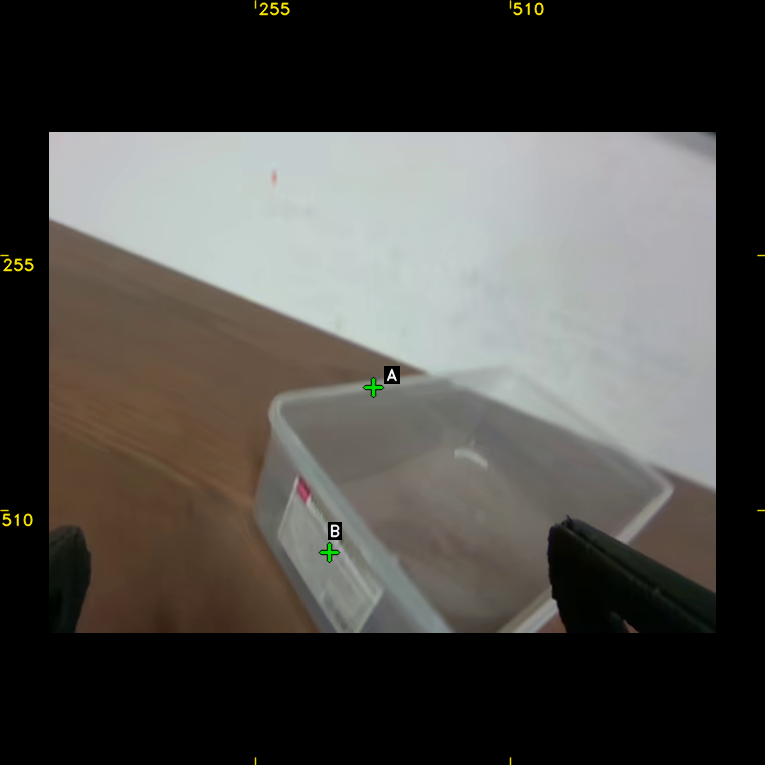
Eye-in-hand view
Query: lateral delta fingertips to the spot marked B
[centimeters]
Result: Close to 0.3 centimetres left.
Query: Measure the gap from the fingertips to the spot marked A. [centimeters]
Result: Distance is 24.8 centimetres.
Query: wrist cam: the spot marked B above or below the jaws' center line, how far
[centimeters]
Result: Just 12.1 centimetres down.
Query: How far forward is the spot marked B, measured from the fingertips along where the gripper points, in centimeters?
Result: 11.2 centimetres ahead.
